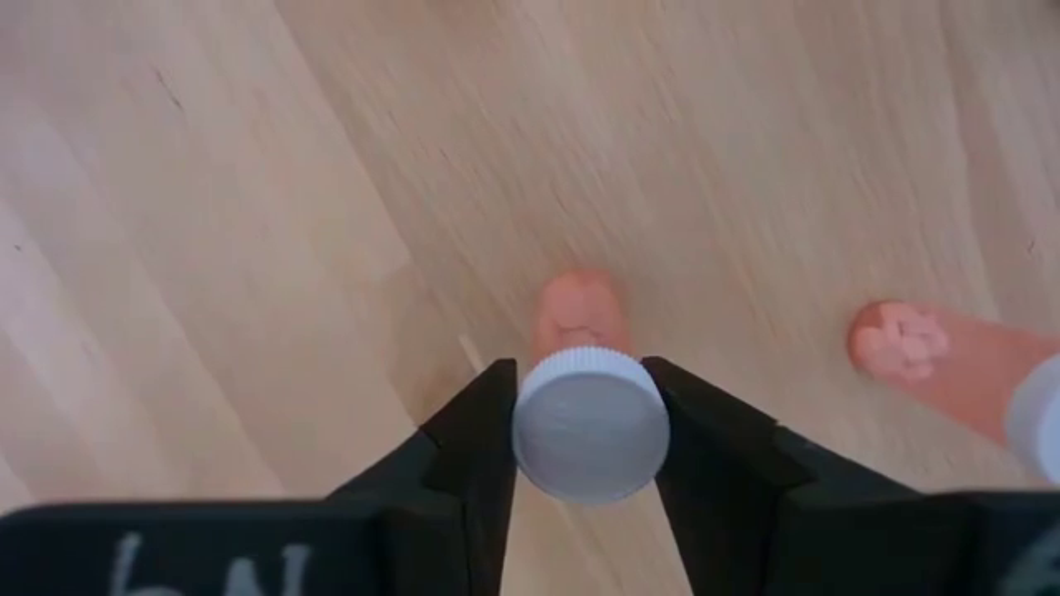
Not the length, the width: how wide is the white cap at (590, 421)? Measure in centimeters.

roughly 2.5 cm

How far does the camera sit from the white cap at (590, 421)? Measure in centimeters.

roughly 8.4 cm

